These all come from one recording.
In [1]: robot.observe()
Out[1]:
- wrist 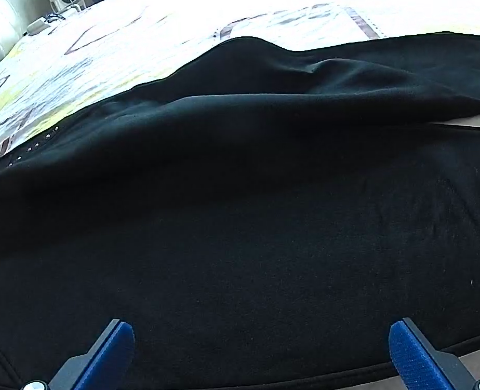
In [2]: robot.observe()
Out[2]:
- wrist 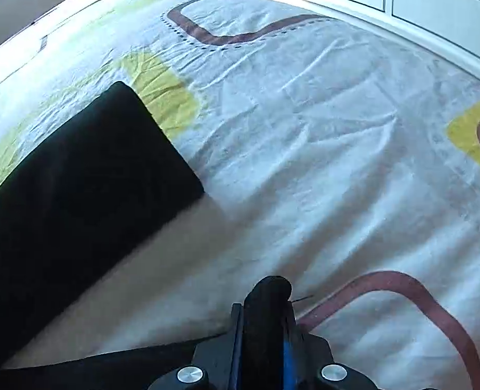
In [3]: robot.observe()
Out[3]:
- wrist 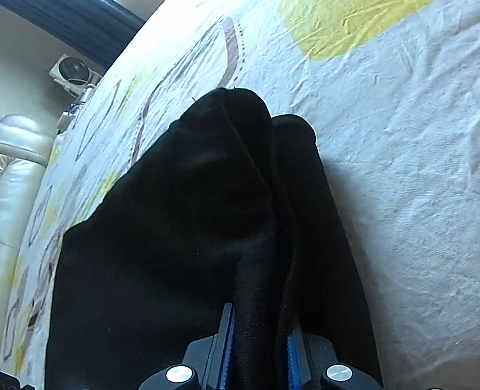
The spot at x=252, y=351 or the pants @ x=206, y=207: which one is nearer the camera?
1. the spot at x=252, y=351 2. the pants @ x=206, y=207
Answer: 1.
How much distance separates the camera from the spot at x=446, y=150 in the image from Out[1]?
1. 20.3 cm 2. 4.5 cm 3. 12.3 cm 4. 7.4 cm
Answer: 1.
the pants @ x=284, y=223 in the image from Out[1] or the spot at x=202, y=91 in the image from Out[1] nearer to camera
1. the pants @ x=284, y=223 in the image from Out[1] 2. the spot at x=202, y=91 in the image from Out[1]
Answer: 1.
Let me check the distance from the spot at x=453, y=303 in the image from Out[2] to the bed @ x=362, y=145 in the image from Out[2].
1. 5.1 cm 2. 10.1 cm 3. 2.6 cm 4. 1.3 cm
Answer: 2.
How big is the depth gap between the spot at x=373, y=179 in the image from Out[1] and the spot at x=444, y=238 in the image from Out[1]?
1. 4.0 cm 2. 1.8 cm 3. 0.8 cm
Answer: 1.
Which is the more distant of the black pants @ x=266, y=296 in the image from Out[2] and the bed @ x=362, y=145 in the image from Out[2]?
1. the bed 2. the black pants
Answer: 1.
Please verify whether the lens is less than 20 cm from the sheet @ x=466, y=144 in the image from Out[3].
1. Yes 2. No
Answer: 1.
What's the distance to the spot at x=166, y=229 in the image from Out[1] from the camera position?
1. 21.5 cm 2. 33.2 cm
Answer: 1.
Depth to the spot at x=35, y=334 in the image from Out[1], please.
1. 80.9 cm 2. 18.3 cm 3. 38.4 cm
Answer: 2.
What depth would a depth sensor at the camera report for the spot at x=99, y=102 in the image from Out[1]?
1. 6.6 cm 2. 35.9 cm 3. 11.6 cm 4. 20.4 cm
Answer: 2.
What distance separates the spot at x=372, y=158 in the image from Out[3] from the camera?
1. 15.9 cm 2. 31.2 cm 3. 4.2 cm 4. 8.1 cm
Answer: 1.
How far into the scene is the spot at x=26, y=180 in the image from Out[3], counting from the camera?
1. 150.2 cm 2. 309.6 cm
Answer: 1.
